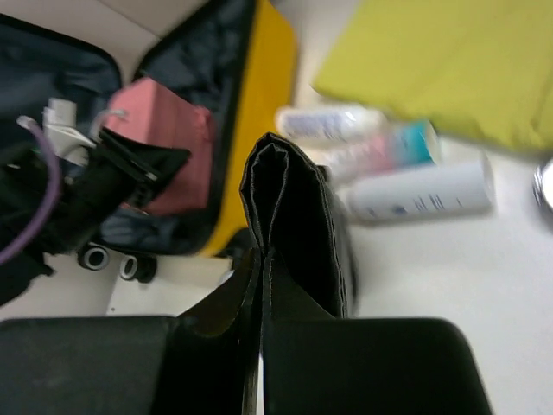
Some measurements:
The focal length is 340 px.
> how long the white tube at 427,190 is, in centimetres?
Roughly 13.4cm
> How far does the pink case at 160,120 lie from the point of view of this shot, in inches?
Roughly 20.1in
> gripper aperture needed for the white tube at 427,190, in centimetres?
Roughly 4.5cm
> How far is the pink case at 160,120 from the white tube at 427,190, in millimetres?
Roughly 392mm
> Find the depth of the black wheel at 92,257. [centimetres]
Roughly 75.0cm
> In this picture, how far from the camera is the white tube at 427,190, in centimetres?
Roughly 30.0cm
